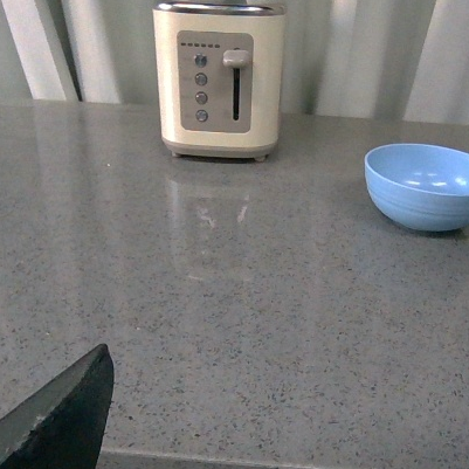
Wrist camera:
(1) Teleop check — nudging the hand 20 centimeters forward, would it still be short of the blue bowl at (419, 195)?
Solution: Yes
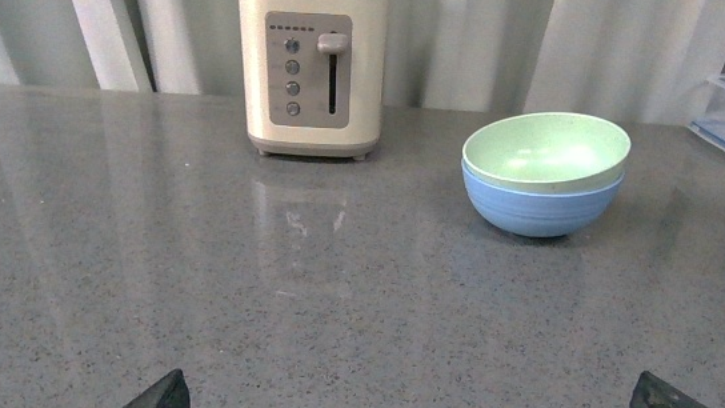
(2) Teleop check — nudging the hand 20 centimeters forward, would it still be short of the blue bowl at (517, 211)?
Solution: Yes
